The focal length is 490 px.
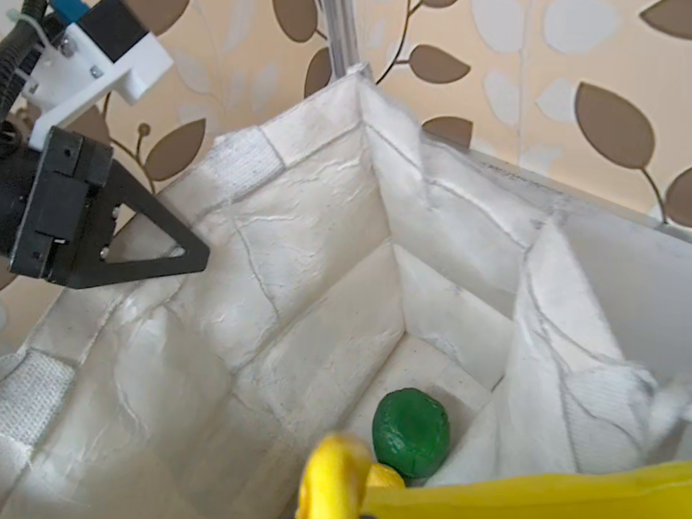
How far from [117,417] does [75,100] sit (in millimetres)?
158

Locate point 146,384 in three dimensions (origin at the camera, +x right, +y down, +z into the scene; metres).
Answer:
(-0.116, 0.068, 0.277)

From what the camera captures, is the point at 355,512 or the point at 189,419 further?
the point at 189,419

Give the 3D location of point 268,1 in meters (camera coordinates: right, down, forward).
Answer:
(-0.112, -0.347, 0.699)

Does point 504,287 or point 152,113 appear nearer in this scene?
point 504,287

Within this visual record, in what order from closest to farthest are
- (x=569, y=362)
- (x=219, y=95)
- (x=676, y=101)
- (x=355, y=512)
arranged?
1. (x=355, y=512)
2. (x=569, y=362)
3. (x=676, y=101)
4. (x=219, y=95)

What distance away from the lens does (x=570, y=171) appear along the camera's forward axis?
0.655 m

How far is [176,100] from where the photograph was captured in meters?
0.660

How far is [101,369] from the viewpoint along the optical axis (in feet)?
0.835

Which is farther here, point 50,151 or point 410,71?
point 410,71

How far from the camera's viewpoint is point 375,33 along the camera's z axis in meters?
0.768

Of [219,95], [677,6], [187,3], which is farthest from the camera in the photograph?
[219,95]

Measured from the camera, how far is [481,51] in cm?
64.9

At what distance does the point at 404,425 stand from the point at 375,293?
10.9 centimetres

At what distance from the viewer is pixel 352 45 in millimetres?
809

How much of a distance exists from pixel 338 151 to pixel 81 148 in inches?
5.87

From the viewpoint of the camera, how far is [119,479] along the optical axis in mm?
255

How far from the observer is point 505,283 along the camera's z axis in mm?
275

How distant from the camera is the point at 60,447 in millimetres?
224

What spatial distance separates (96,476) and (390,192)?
23.1 cm

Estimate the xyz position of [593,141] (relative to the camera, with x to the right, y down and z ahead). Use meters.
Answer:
(0.303, -0.135, 0.610)

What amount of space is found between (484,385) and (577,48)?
0.374 metres

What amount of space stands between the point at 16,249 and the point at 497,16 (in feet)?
1.920
